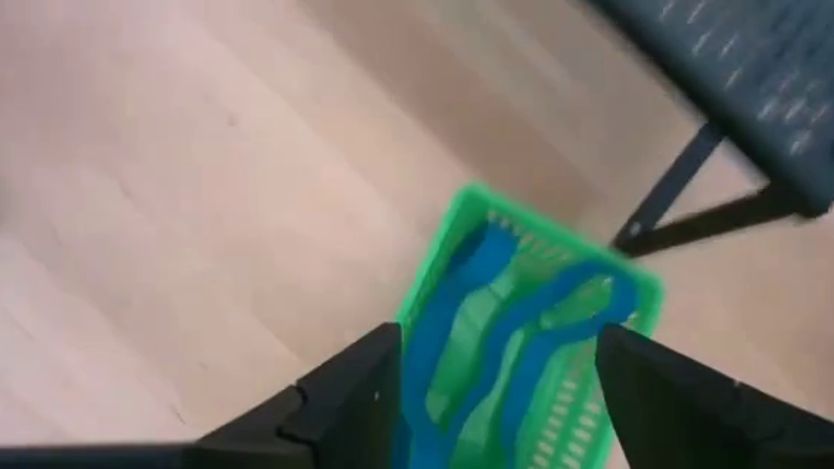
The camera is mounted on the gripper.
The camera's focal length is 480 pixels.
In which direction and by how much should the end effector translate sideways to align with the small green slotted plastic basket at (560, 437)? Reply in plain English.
For the small green slotted plastic basket at (560, 437): 41 mm right.
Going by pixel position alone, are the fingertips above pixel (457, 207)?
No.
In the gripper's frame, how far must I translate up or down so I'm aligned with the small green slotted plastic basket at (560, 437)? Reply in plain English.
For the arm to point straight at the small green slotted plastic basket at (560, 437), its up/down shift in gripper coordinates is 113 mm down.
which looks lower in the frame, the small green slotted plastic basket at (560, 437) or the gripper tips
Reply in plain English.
In the frame, the small green slotted plastic basket at (560, 437) appears lower than the gripper tips.
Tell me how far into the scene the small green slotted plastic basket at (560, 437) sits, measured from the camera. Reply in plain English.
I'd estimate 244 mm.
